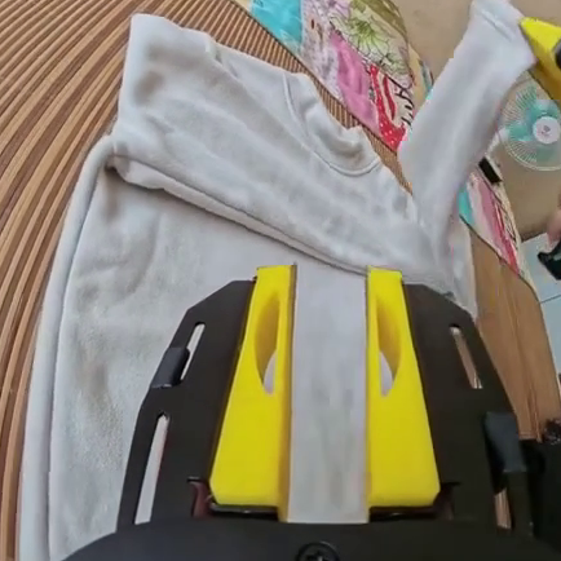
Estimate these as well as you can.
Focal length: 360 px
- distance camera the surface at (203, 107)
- 0.315 m
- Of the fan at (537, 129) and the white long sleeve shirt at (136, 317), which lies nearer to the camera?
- The white long sleeve shirt
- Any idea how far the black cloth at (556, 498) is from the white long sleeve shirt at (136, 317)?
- 0.810 m
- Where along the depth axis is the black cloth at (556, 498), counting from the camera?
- 0.513 m
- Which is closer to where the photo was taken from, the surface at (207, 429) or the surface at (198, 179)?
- The surface at (207, 429)
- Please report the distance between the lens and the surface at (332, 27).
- 0.774 m
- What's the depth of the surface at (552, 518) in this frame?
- 0.484 m
